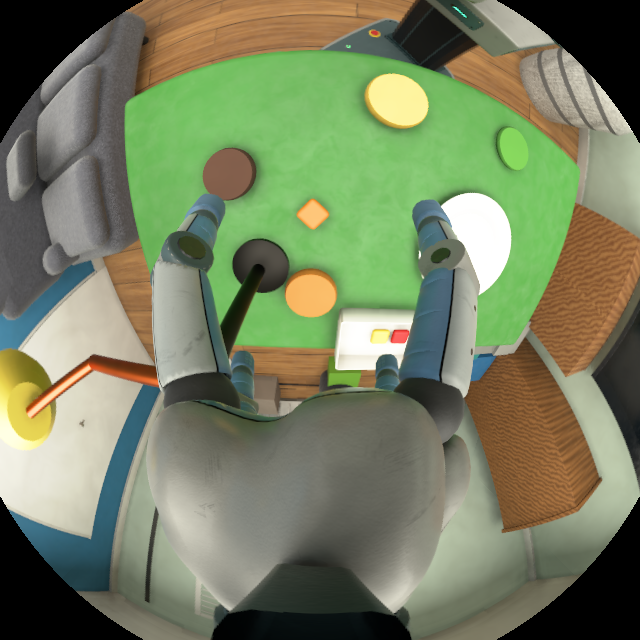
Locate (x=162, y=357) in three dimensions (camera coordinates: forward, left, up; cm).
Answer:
(4.8, 4.2, -1.0)

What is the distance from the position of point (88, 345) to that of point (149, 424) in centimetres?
114.8

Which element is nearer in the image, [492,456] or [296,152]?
[296,152]

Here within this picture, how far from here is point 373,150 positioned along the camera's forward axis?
0.963ft

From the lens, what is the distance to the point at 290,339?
0.566 metres

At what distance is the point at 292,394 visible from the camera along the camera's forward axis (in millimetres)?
2152

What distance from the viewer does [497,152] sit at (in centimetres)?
25.2

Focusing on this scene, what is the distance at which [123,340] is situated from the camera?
1.458 m

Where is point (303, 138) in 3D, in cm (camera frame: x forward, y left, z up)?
(28.2, 2.8, 30.6)

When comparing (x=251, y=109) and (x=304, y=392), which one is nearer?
(x=251, y=109)

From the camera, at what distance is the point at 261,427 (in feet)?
0.139

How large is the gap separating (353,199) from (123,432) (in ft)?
8.215

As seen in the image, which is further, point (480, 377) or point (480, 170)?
point (480, 377)

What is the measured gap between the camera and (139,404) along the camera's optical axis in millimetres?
1622

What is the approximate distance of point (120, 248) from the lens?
806mm

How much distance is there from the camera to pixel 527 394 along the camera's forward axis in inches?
43.09

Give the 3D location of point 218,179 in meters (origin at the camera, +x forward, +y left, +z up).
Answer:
(0.299, 0.176, 0.243)

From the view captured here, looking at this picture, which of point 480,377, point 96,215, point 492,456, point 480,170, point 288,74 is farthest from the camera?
point 480,377

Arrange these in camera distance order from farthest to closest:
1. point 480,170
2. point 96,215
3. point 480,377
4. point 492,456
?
1. point 480,377
2. point 492,456
3. point 96,215
4. point 480,170

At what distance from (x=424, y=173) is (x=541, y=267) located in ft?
1.604

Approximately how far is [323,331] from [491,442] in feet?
6.890

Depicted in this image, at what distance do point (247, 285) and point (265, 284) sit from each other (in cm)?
10.1

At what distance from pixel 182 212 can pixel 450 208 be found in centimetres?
53.1
